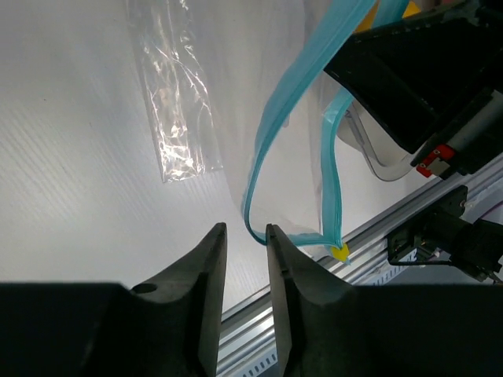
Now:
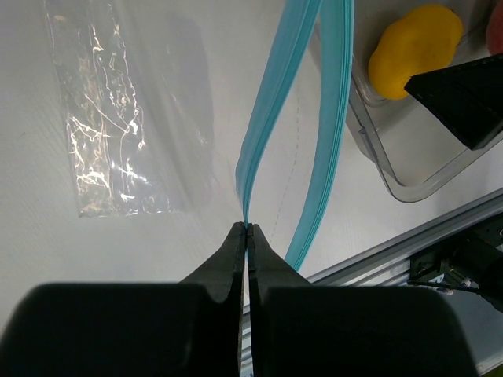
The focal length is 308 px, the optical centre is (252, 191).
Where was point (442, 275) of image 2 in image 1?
[415, 249]
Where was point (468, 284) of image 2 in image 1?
[437, 255]
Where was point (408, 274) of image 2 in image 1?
[386, 252]
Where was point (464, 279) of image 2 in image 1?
[434, 250]
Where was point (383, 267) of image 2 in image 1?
[363, 249]
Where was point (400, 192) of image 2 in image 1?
[382, 172]
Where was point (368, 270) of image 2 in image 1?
[349, 254]
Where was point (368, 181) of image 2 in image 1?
[346, 167]
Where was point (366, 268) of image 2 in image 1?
[348, 251]
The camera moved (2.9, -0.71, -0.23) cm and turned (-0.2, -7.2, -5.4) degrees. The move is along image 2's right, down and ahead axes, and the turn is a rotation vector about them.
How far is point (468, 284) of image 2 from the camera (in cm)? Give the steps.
Same point in image 1: (437, 255)
Lens distortion: small
Without the rotation = (437, 255) rotated by (0.2, 7.2, 5.4) degrees = (486, 280)
Parallax in x = 486 - 468 = 18 px
Pixels from centre = 486 - 252 = 234 px
Depth = (focal length * move right - pixels from centre * move ahead) / parallax = (308 * 2.9 - 234 * (-0.23)) / 18 = (893.2 - (-53.82)) / 18 = 947.02 / 18 = 52.6 cm
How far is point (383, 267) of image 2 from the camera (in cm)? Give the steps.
Same point in image 1: (363, 249)
Lens distortion: small
Without the rotation = (363, 249) rotated by (0.2, 7.2, 5.4) degrees = (402, 264)
Parallax in x = 402 - 383 = 19 px
Pixels from centre = 402 - 252 = 150 px
Depth = (focal length * move right - pixels from centre * move ahead) / parallax = (308 * 2.9 - 150 * (-0.23)) / 19 = (893.2 - (-34.5)) / 19 = 927.7 / 19 = 48.8 cm
